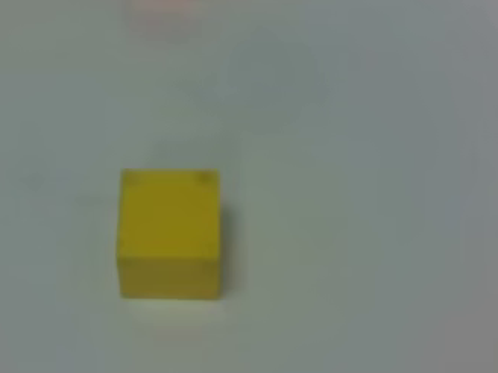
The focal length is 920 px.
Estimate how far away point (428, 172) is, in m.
0.414
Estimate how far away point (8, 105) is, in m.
0.440
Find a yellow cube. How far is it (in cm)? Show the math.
Location: (169, 238)
Endpoints: (169, 170), (169, 297)
Size in the image = 297 - 170 = 127 px
Real size: about 5.2 cm
Distance = focal length * real size / size in the image = 920 * 5.2 / 127 = 37.7 cm
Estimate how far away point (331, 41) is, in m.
0.462
